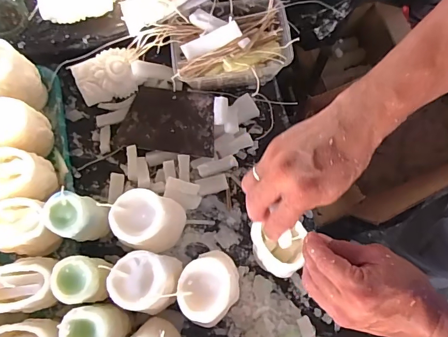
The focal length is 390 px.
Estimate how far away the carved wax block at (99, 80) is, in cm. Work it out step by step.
Opposite edges: (75, 84), (138, 58)
Real size: about 10.0 cm
Apparent size = sqrt((138 - 75)^2 + (84 - 58)^2) = 68 px
Depth = focal length * real size / apparent size = 390 * 10.0 / 68 = 57.4 cm
